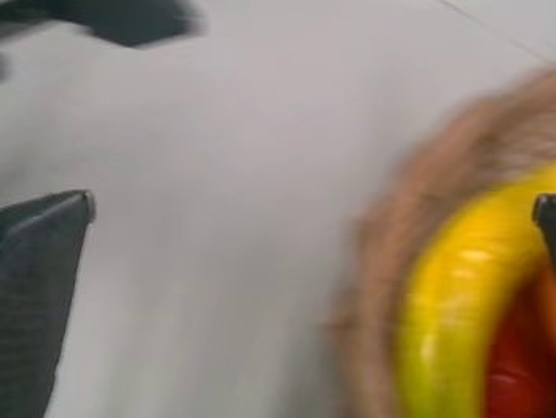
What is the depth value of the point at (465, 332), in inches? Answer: 6.0 inches.
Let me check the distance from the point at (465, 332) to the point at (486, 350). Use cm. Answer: 1.1 centimeters.
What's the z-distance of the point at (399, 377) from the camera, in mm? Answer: 145 millimeters.
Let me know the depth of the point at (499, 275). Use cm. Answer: 16.3 centimeters.
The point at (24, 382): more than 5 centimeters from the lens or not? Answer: Yes.
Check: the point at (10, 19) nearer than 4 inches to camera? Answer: No.
